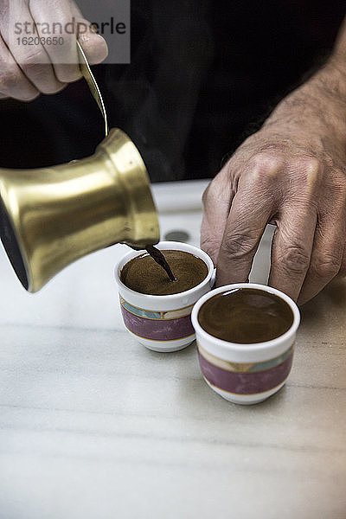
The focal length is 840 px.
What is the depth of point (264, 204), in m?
0.539
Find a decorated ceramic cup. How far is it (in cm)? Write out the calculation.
Location: (246, 359)
Endpoints: (239, 403), (255, 284)
Apparent size = √((255 − 239)² + (403 − 284)²) = 120 px
Real size ≈ 6.9 cm
Distance = focal length × real size / apparent size = 840 × 6.9 / 120 = 48.3 cm
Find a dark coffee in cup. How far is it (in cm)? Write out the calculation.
Location: (246, 316)
Endpoints: (198, 315), (292, 317)
Apparent size = √((292 − 198)² + (317 − 315)²) = 94 px
Real size ≈ 5.6 cm
Distance = focal length × real size / apparent size = 840 × 5.6 / 94 = 50.0 cm
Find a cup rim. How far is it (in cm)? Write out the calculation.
Location: (252, 344)
Endpoints: (191, 319), (299, 319)
Apparent size = 299 − 191 = 108 px
Real size ≈ 6.1 cm
Distance = focal length × real size / apparent size = 840 × 6.1 / 108 = 47.4 cm
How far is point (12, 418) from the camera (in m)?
0.511
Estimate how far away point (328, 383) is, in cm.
52.3
